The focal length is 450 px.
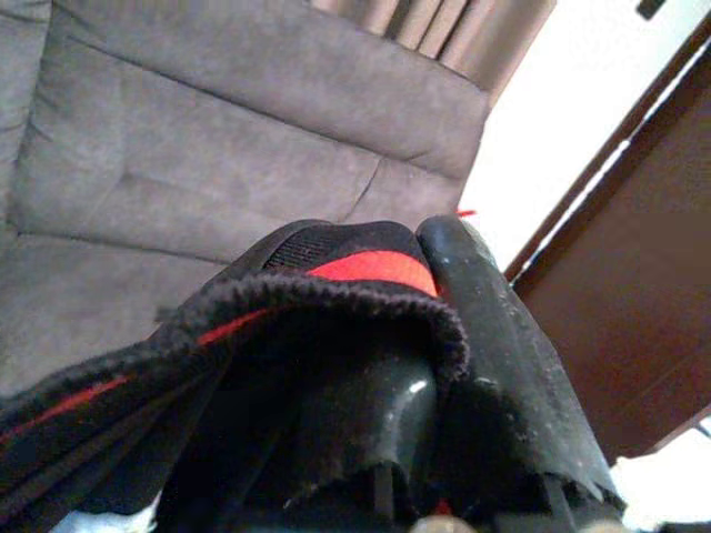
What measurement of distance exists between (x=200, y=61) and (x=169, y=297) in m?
0.386

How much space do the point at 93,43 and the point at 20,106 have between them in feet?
0.469

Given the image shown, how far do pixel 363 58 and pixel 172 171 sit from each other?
40.0 centimetres

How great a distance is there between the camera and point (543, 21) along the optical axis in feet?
3.774

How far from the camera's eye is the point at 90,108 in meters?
0.695

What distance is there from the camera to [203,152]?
76.7cm

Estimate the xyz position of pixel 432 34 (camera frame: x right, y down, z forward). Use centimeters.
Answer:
(17.5, -51.1, 100.7)

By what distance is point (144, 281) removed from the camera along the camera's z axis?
733 mm

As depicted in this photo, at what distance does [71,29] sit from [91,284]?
1.263 feet

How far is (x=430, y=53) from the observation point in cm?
102.9

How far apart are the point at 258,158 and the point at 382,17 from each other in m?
0.396

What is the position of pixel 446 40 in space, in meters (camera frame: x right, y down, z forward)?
(0.213, -0.519, 1.048)

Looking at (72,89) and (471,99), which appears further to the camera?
(471,99)

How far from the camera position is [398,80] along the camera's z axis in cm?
87.0

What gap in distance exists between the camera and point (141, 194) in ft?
2.453

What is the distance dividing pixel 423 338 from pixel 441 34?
1.101 m

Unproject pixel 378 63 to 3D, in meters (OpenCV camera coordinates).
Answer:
(0.044, -0.374, 0.845)

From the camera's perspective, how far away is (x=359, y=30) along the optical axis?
2.711 feet

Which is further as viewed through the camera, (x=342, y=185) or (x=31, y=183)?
(x=342, y=185)

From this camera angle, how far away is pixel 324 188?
0.871 meters

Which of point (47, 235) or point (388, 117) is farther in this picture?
point (388, 117)
